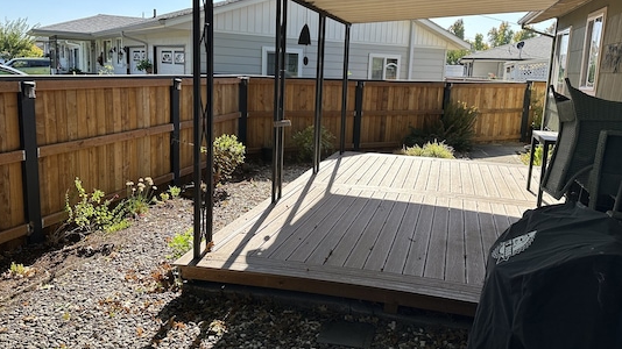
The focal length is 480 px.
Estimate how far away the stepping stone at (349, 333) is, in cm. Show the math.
Endpoints: (319, 331), (373, 336)
True span ~ 31.1 cm
Span in pixels = sqrt((373 - 319)**2 + (336 - 331)**2) = 54 px
Distance = focal length * true span / span in pixels = 480 * 31.1 / 54 = 276.4 cm
